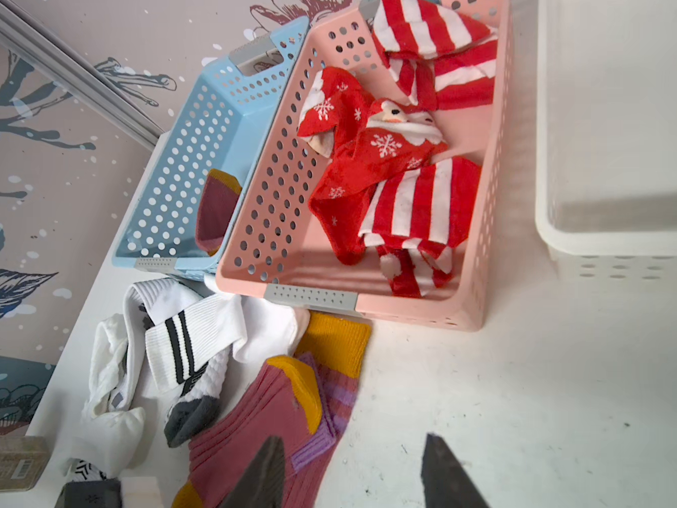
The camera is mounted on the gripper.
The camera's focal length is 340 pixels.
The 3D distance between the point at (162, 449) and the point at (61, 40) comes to 669 mm.
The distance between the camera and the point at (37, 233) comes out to 608 mm.
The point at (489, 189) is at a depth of 198 mm.
